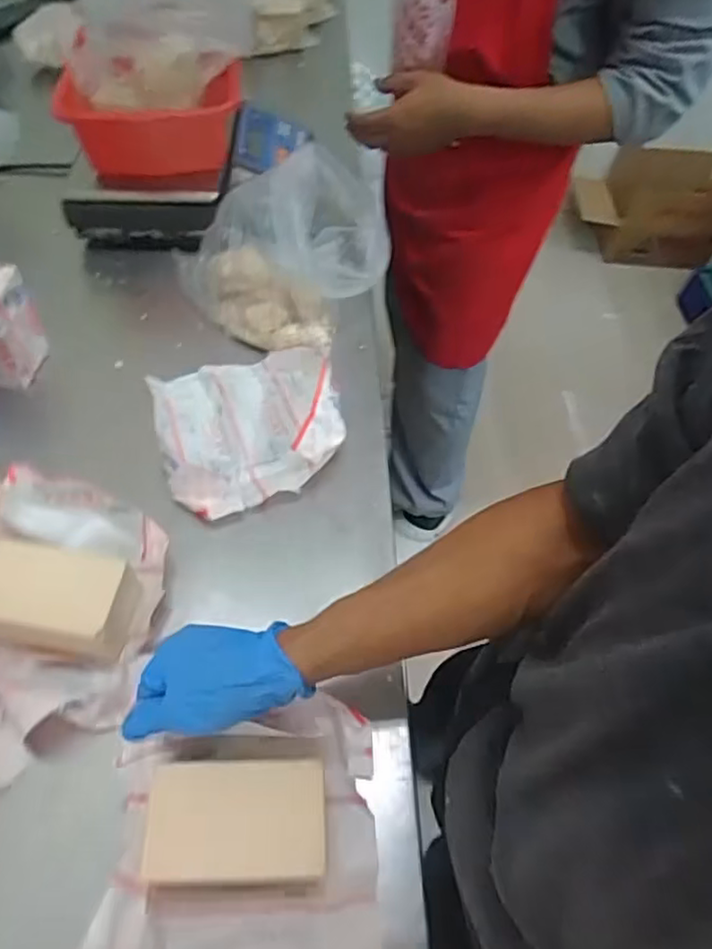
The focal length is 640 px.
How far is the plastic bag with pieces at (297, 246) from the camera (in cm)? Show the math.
Edges: (356, 175), (225, 333)
True size ≈ 24.2 cm
Apparent size = √((356 − 225)² + (333 − 175)²) = 205 px
Distance from the camera = focal length × true size / apparent size = 640 × 24.2 / 205 = 75.6 cm
